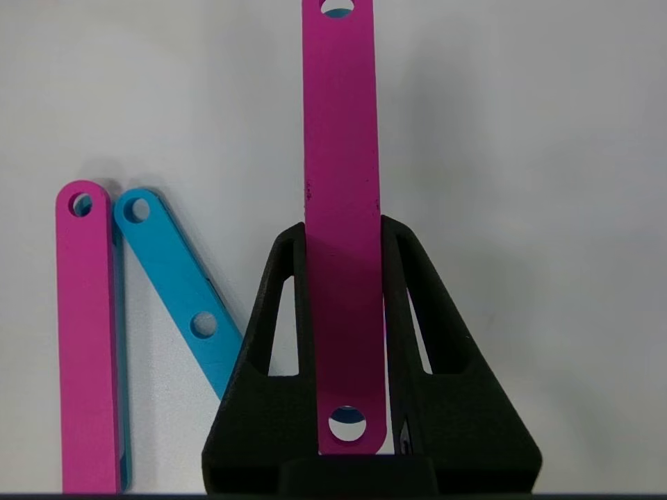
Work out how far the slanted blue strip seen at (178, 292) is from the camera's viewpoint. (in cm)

16.6 centimeters

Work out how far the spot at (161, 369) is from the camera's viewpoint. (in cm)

16.9 centimeters

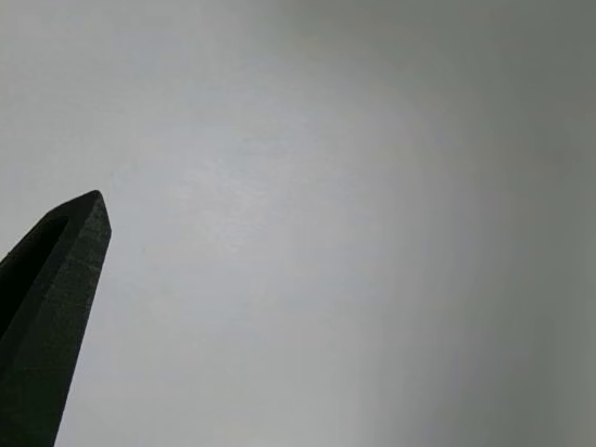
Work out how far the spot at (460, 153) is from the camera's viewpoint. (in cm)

27.4 centimeters

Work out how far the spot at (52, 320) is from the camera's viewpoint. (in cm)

10.2 centimeters

